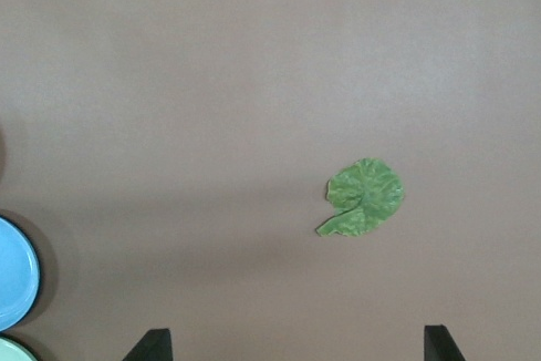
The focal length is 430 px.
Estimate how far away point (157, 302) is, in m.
0.67
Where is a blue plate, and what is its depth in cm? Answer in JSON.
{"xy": [4, 260], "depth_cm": 65.7}
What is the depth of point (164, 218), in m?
0.66
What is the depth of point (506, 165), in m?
0.64
